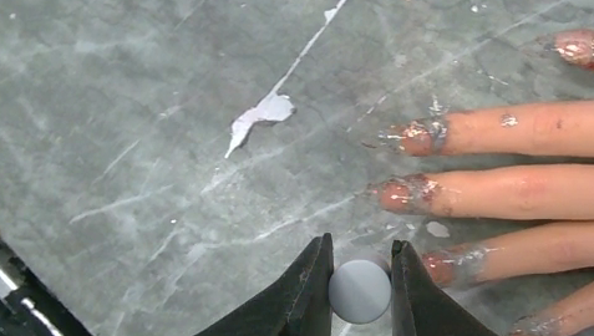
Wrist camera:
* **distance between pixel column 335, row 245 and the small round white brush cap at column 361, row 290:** 8 cm
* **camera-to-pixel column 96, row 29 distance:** 25 cm
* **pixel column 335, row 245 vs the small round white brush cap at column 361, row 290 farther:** pixel column 335, row 245
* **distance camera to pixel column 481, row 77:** 19 cm
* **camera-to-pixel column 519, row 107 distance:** 16 cm
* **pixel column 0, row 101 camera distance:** 27 cm
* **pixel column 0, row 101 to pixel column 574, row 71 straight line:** 25 cm
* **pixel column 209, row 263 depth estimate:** 23 cm
